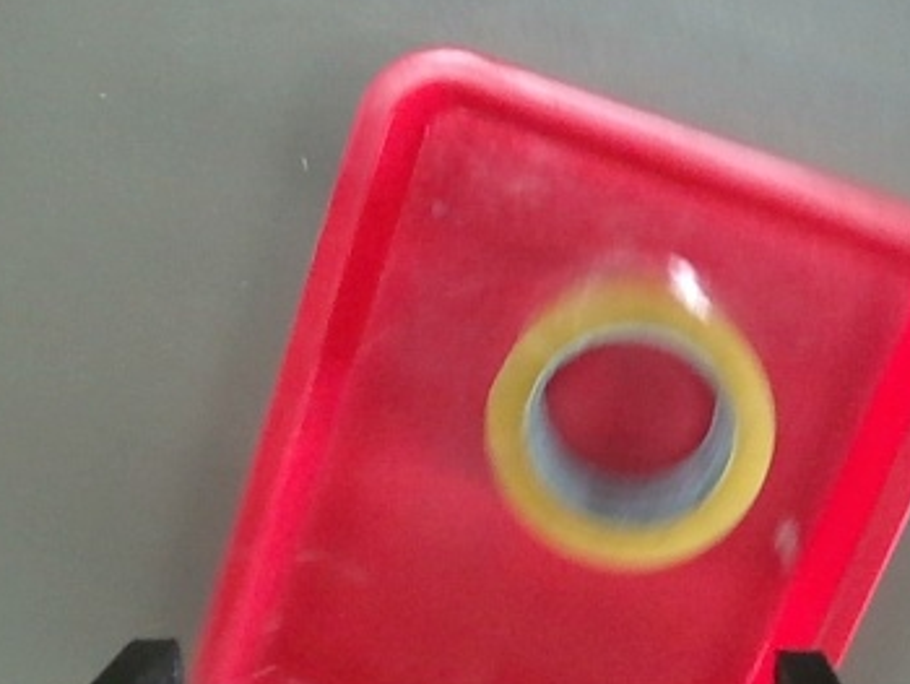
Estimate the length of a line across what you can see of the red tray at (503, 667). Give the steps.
Actual size ≈ 26.3 cm
Edge pixels: (281, 379), (873, 584)
Apparent size = √((873 − 281)² + (584 − 379)²) = 626 px
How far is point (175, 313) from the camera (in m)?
0.450
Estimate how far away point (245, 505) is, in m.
0.442
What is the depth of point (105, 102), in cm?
43.3
